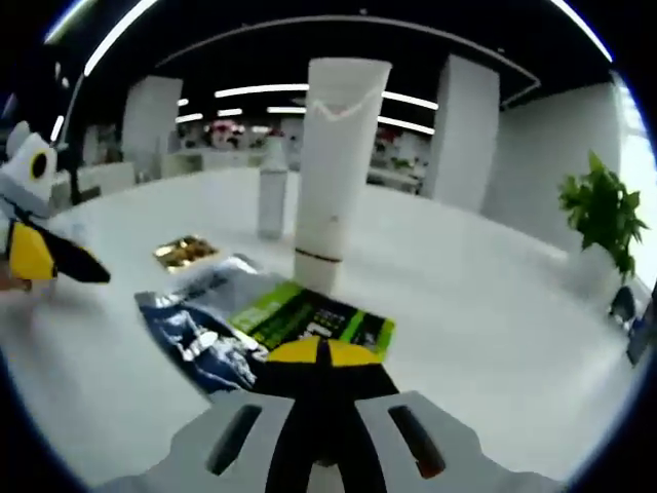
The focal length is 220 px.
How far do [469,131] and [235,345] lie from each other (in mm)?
3054

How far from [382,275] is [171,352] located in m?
0.205

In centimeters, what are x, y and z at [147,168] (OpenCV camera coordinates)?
(-311.5, -132.8, 264.7)

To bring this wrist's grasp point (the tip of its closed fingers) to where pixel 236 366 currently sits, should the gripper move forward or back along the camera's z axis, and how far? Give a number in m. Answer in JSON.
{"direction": "back", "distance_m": 0.024}

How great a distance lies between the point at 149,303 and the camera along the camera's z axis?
12.5cm

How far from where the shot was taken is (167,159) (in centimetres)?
256.9

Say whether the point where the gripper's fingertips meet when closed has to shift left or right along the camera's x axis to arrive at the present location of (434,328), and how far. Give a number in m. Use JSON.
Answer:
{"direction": "right", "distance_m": 0.079}

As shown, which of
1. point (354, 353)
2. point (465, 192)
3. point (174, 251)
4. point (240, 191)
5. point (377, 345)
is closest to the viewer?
point (354, 353)

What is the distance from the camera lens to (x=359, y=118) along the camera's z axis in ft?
0.411

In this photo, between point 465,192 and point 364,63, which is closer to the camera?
point 364,63

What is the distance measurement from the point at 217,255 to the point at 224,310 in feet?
0.296

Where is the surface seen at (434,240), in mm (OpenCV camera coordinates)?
(197, -9, 365)

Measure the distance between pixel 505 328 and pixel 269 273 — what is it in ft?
0.815

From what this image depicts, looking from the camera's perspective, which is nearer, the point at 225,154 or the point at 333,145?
the point at 333,145

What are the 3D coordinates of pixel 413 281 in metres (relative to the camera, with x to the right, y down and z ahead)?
(0.094, 0.040, 0.224)

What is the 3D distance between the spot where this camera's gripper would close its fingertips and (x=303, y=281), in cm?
6.7

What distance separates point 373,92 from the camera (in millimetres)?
118

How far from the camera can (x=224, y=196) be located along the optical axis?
0.435m

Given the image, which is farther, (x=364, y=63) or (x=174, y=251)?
(x=174, y=251)

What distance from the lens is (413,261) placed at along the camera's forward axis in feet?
0.888

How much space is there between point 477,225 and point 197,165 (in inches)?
131.13

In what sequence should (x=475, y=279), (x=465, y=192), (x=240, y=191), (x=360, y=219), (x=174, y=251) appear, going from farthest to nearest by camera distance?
(x=465, y=192)
(x=240, y=191)
(x=360, y=219)
(x=475, y=279)
(x=174, y=251)

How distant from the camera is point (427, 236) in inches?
15.01

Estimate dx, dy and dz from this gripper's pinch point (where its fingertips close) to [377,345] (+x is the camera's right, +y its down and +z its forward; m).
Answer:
(0.023, 0.013, 0.007)

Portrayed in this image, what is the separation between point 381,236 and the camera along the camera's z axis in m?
0.338

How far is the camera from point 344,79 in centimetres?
11.6

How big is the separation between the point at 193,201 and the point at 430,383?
0.467 meters
